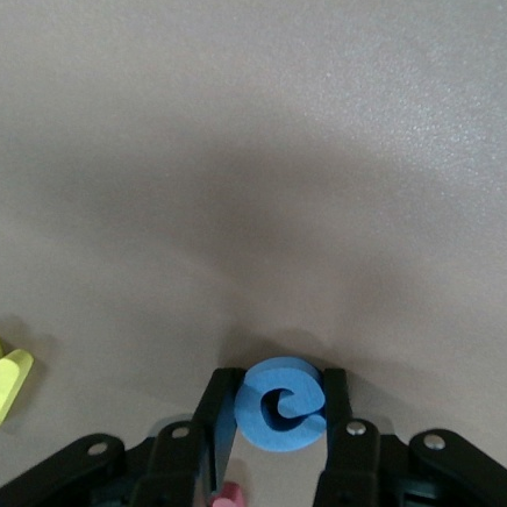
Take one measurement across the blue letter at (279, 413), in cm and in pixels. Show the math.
Physical size ~ 3.1 cm
Edges: (277, 357), (281, 452)
Apparent size = sqrt((281 - 277)**2 + (452 - 357)**2) = 95 px
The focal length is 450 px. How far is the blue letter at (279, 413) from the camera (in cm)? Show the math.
Depth = focal length * physical size / apparent size = 450 * 3.1 / 95 = 14.7 cm
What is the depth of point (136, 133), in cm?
14.1
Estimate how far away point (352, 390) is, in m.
0.154
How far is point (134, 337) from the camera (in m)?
0.153
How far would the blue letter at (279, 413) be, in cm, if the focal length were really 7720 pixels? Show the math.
Depth = focal length * physical size / apparent size = 7720 * 3.1 / 95 = 251.9 cm
